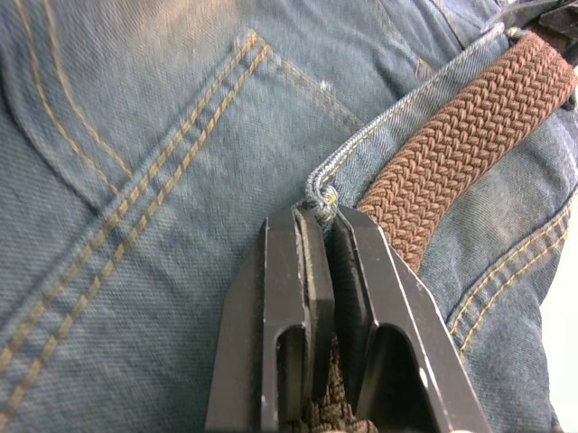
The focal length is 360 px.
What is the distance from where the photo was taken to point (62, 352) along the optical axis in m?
0.069

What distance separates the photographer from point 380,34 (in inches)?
6.14

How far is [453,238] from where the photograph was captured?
0.121 metres

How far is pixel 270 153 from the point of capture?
0.361ft

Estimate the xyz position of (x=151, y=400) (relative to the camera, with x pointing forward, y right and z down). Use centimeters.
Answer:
(7.2, -2.9, 3.9)

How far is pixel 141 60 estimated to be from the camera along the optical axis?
101 millimetres

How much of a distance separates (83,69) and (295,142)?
63 millimetres

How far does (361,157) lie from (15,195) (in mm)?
89

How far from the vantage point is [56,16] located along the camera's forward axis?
9.1 cm

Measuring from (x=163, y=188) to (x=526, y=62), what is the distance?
0.127 metres

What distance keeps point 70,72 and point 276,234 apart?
70mm

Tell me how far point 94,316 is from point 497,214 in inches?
5.23

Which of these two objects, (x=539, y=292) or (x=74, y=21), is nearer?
(x=74, y=21)

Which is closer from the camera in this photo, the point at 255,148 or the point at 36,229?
the point at 36,229

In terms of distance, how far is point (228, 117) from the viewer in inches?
4.26

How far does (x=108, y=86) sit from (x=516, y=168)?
147 millimetres

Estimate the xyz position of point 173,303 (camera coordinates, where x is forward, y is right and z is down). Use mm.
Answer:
(81, -27, 21)

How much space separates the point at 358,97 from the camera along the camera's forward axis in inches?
5.34

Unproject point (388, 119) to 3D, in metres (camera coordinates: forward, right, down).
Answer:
(0.119, 0.034, -0.032)

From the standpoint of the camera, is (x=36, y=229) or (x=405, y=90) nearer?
(x=36, y=229)

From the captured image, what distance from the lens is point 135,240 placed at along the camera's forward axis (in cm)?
8.3
